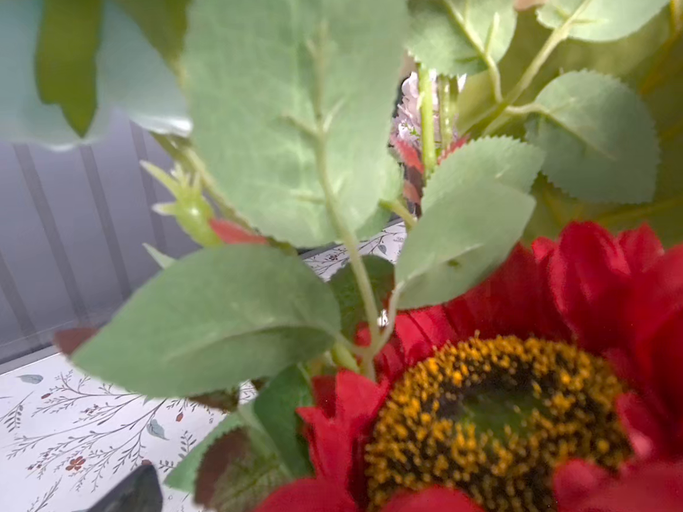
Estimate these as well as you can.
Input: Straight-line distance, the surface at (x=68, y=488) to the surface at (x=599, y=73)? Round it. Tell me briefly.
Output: Roughly 47 cm.
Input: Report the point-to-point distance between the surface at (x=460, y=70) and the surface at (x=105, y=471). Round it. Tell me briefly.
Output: Estimated: 43 cm.
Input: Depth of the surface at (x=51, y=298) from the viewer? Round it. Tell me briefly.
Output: Maybe 51 cm.
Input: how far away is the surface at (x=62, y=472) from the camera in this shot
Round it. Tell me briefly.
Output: Maybe 37 cm.
